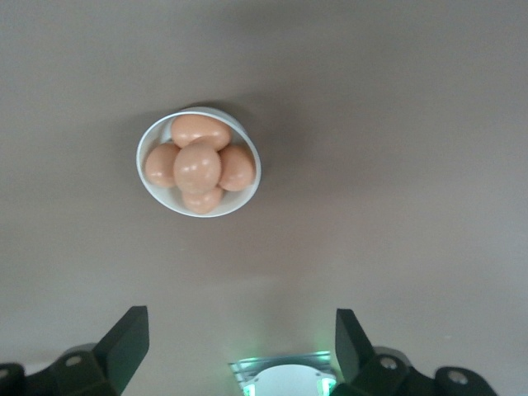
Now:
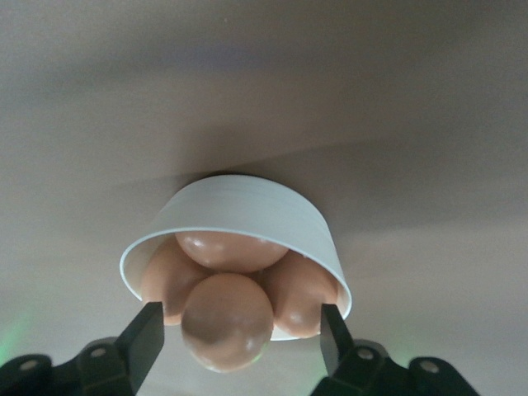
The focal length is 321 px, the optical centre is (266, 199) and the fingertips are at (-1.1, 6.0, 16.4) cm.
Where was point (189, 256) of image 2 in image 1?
[173, 144]
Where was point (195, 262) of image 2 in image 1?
[176, 146]
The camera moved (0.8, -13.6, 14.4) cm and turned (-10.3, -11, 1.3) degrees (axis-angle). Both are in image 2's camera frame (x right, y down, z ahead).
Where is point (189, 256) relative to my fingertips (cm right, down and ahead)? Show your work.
Match in image 1: (173, 144)
Lens distortion: small
Corrected for the turn = (173, 144) rotated by (10.3, 11, -1.3) degrees = (233, 87)
Disparity in y = 87 - 256 = -169 px
Pixels from centre = 87 - 199 = -112 px
Depth = (focal length * move down - pixels from centre * move ahead) / disparity = (321 * (-13.6) - (-112) * 14.4) / (-169) = (-4365.6 - (-1612.8)) / (-169) = -2752.8 / (-169) = 16.3 cm
Right of the camera = (x - centre x) * depth / focal length = (189 - 266) * 16.3 / 321 = -3.9 cm
Down from the camera = (y - centre y) * depth / focal length = (256 - 199) * 16.3 / 321 = 2.9 cm
Offset = (right, down, depth) - fingertips = (-3.9, 2.9, 16.3) - (-1.1, 6.0, 16.4) = (-2.8, -3.1, -0.1) cm
Between the fingers? no
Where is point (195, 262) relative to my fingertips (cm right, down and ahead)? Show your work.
Match in image 1: (176, 146)
Lens distortion: small
Corrected for the turn = (176, 146) rotated by (10.3, 11, -1.3) degrees = (236, 89)
Disparity in y = 89 - 262 = -173 px
Pixels from centre = 89 - 199 = -110 px
Depth = (focal length * move down - pixels from centre * move ahead) / disparity = (321 * (-13.6) - (-110) * 14.4) / (-173) = (-4365.6 - (-1584)) / (-173) = -2781.6 / (-173) = 16.1 cm
Right of the camera = (x - centre x) * depth / focal length = (195 - 266) * 16.1 / 321 = -3.6 cm
Down from the camera = (y - centre y) * depth / focal length = (262 - 199) * 16.1 / 321 = 3.2 cm
Offset = (right, down, depth) - fingertips = (-3.6, 3.2, 16.1) - (-1.1, 6.0, 16.4) = (-2.5, -2.8, -0.3) cm
Between the fingers? no
